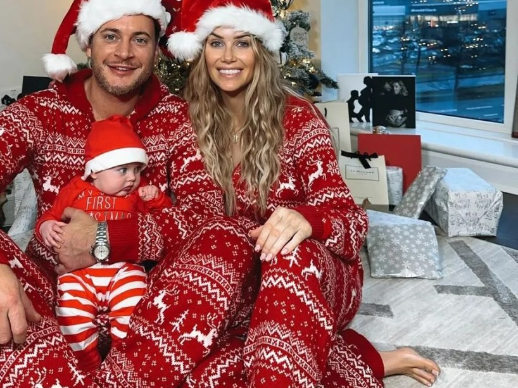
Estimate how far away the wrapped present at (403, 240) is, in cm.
227.9
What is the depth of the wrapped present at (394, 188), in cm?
296.5
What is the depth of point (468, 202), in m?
2.594
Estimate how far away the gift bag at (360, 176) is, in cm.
287.7
